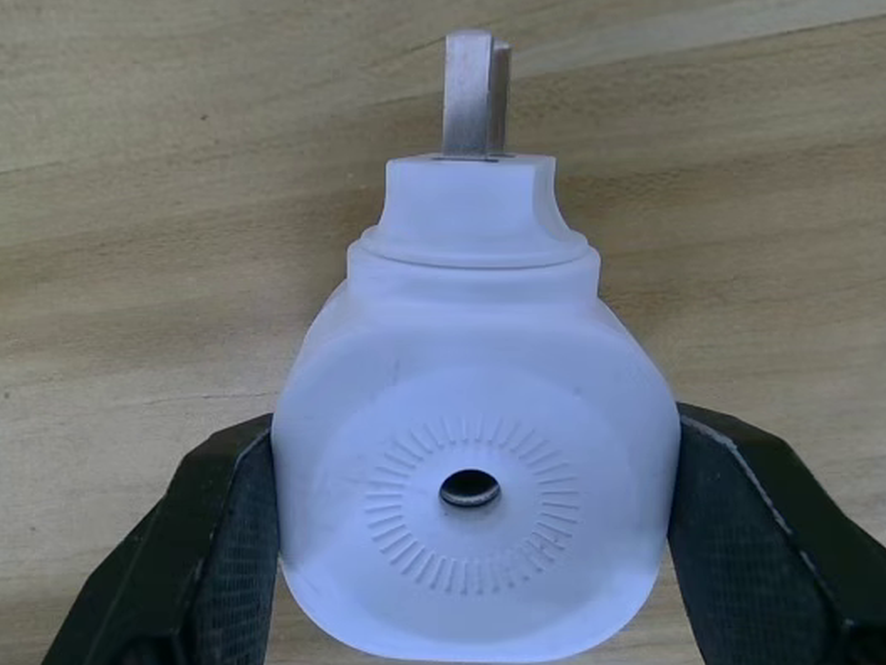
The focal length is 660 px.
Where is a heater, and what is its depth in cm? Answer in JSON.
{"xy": [477, 479], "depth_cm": 9.0}
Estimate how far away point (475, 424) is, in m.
0.083
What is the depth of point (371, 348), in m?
0.081
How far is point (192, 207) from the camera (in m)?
0.112
